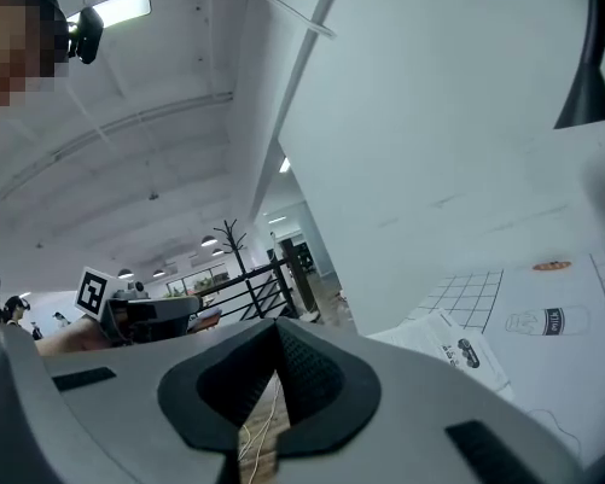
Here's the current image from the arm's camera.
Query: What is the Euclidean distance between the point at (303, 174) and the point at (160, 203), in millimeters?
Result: around 4393 millimeters
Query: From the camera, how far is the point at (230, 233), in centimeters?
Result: around 207.9 centimeters
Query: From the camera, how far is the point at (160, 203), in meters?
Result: around 3.802 meters
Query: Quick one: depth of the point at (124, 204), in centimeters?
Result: around 305.6 centimeters
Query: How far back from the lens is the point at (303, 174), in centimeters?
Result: around 143.9 centimeters
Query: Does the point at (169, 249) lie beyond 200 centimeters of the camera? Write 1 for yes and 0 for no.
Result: 1
